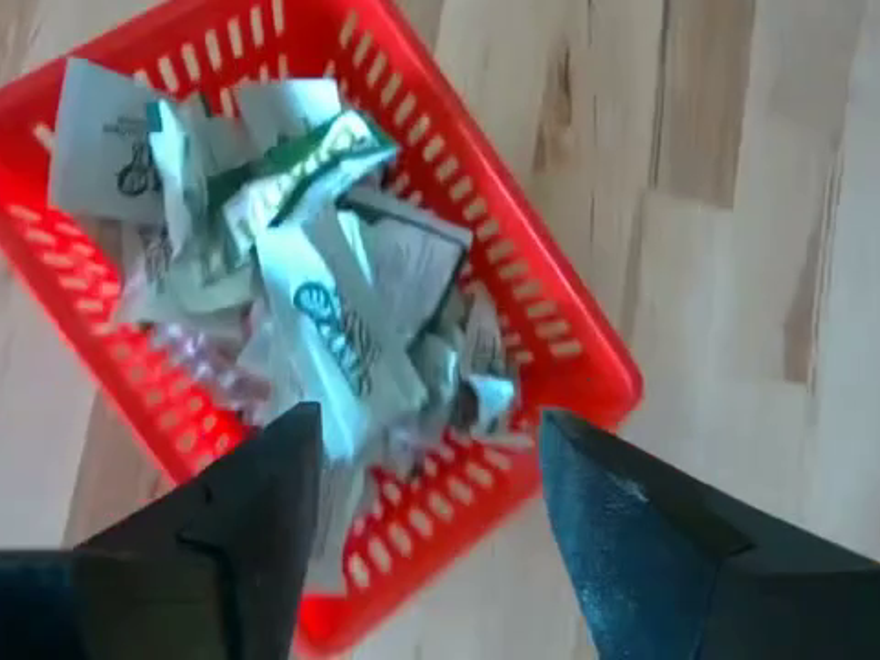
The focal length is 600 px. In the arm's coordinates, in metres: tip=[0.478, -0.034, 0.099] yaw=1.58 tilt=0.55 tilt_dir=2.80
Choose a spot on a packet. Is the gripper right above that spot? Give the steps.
Packet: at (101, 182)
Going straight down, the gripper lands at: (381, 437)
Error right in the image ≈ -0.075 m
Error up in the image ≈ 0.066 m
Image right, in the arm's axes = (cos(yaw), sin(yaw)) = (cos(1.58), sin(1.58)) = (-0.009, 1.000)
Image up, in the arm's axes = (-sin(yaw), cos(yaw)) = (-1.000, -0.009)
Move = error right × image right + error up × image up = -0.075 × (-0.009, 1.000) + 0.066 × (-1.000, -0.009) = (-0.065, -0.076) m
Target = tip + move = (0.478, -0.034) + (-0.065, -0.076) = (0.413, -0.110) m
Distance to move = √((-0.065)² + (-0.076)²) = 0.100 m
Lined up (within 0.02 m)? 0.100 ≥ 0.02, so no
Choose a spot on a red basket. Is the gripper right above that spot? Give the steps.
Red basket: at (200, 44)
Going straight down, the gripper lands at: (381, 437)
Error right in the image ≈ -0.051 m
Error up in the image ≈ 0.103 m
Image right, in the arm's axes = (cos(yaw), sin(yaw)) = (cos(1.58), sin(1.58)) = (-0.009, 1.000)
Image up, in the arm's axes = (-sin(yaw), cos(yaw)) = (-1.000, -0.009)
Move = error right × image right + error up × image up = -0.051 × (-0.009, 1.000) + 0.103 × (-1.000, -0.009) = (-0.103, -0.052) m
Target = tip + move = (0.478, -0.034) + (-0.103, -0.052) = (0.375, -0.086) m
Distance to move = √((-0.103)² + (-0.052)²) = 0.115 m
Lined up (within 0.02 m)? 0.115 ≥ 0.02, so no
